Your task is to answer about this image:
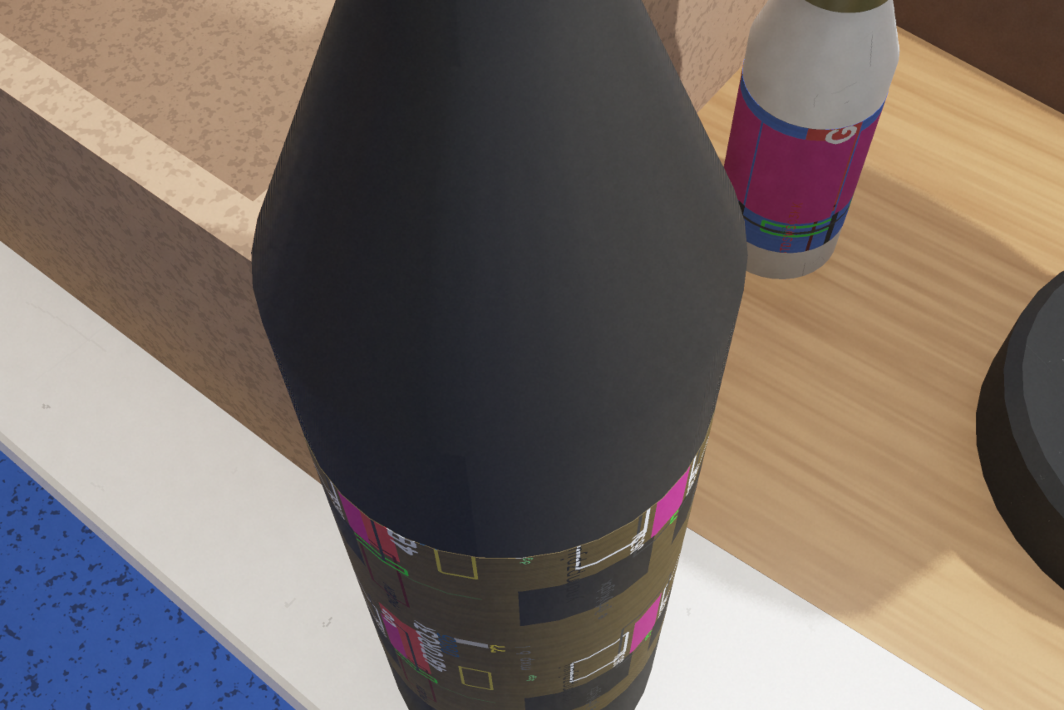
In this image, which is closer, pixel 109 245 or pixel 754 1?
pixel 109 245

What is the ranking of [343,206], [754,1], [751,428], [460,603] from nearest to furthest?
[343,206], [460,603], [751,428], [754,1]

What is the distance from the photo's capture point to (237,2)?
47.6cm

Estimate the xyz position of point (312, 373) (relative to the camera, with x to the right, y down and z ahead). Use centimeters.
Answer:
(-3.1, 0.3, 16.6)

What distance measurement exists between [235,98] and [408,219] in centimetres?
33.0

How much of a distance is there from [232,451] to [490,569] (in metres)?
0.196

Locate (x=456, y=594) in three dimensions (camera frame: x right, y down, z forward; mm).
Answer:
(-13, 42, 209)

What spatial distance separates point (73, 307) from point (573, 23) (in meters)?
0.317

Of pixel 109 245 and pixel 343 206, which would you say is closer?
pixel 343 206

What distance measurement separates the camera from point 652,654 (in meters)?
0.300

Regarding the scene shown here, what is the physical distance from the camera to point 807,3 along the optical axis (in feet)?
1.044

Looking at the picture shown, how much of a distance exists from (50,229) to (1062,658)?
32.1 centimetres

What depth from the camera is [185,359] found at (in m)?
0.365

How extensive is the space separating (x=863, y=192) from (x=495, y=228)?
311 millimetres

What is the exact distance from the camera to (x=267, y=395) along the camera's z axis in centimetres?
33.3

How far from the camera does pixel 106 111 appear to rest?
28.6 centimetres

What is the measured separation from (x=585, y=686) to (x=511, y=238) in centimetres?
15.0

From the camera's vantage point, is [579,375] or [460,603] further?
[460,603]

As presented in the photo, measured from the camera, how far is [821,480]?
36.4 centimetres

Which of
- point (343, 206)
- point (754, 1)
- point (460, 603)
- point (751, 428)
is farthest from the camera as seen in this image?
point (754, 1)

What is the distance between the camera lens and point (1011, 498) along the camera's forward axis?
34.4 centimetres

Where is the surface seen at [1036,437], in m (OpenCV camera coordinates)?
(0.141, 0.023, 0.332)

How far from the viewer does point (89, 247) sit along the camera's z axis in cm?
34.4
